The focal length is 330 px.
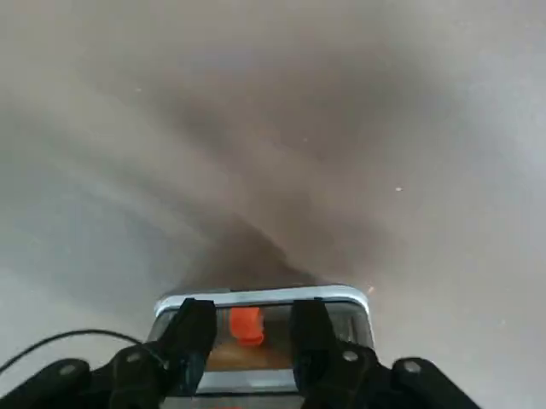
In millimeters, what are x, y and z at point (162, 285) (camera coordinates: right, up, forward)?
(-68, -47, 199)

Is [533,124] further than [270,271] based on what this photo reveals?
No

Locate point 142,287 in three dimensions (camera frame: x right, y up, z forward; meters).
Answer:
(-0.082, -0.049, 0.201)

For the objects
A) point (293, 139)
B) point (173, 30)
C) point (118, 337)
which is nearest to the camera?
point (173, 30)

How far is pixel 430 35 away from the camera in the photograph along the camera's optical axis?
112mm

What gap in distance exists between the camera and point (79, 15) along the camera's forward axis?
11.6 centimetres

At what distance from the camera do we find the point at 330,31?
0.373 feet

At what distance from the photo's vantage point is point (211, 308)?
0.130 m

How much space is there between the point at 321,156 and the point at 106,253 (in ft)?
0.436

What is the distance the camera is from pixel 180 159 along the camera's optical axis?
0.148 metres

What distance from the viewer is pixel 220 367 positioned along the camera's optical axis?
0.160 metres

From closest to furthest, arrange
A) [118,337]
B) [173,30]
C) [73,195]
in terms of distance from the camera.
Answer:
[173,30], [73,195], [118,337]

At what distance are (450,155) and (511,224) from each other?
2.07 inches

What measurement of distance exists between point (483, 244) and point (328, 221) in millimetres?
79

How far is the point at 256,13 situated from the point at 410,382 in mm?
124

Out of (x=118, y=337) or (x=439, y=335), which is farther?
(x=118, y=337)

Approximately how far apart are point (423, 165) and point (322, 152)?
44mm

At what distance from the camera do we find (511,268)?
0.172 m

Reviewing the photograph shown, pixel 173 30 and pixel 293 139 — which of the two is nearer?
pixel 173 30

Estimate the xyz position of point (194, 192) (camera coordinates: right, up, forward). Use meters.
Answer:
(-0.038, 0.007, 0.158)

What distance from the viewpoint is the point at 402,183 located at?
0.483 feet

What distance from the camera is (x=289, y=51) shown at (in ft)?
0.389

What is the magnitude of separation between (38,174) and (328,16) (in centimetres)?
14.8
